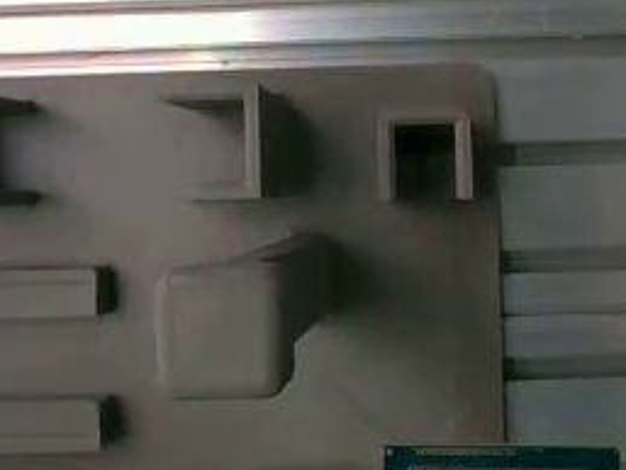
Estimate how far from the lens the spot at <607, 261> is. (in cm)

35.0 centimetres

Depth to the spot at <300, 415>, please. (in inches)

14.3 inches

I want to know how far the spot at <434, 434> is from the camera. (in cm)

35.8 centimetres

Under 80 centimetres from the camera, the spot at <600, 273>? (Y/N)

Y

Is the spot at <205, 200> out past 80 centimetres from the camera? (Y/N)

N

